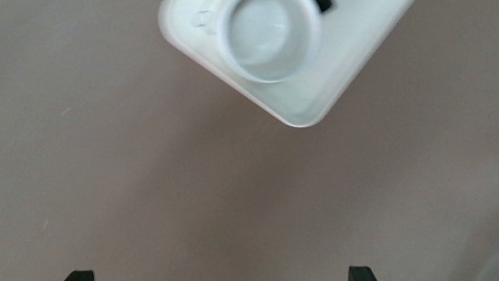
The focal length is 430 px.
**gripper has to go right for the cup at x=273, y=30?**
Yes.

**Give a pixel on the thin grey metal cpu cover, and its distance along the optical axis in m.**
This photo doesn't show any thin grey metal cpu cover.

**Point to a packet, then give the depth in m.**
No packet in view, so I can't say.

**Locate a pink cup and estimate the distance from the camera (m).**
I don't see a pink cup.

